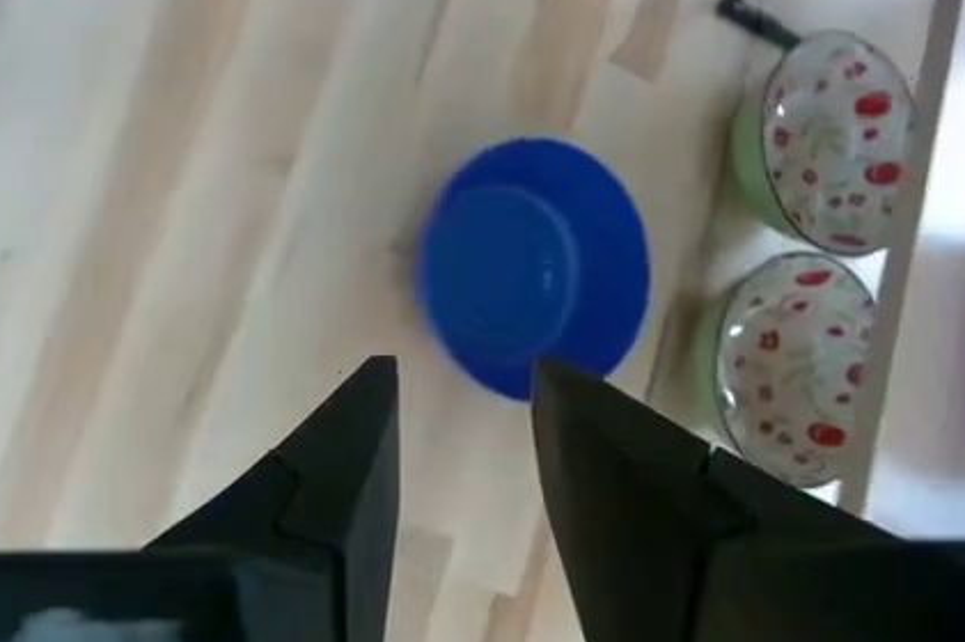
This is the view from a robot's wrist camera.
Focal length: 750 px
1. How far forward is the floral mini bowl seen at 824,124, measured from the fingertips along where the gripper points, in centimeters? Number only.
34.4
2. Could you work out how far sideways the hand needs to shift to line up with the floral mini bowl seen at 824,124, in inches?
9.2 to the right
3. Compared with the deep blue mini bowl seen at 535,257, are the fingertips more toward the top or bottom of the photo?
bottom
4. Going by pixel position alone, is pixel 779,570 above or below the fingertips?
below
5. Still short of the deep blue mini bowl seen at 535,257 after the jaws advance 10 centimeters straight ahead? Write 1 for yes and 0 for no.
1
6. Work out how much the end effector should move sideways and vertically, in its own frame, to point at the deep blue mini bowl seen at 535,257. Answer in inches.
2.1 to the right; 2.9 down
